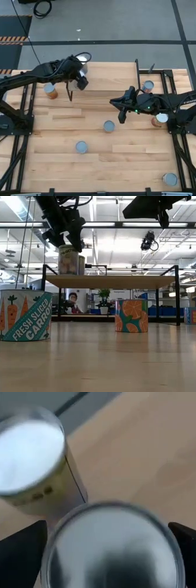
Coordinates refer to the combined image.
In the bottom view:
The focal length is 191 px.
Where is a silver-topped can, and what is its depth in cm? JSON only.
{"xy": [110, 556], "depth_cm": 8.0}
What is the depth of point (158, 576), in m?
0.076
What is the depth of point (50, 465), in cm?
11.4
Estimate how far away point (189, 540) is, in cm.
8.6
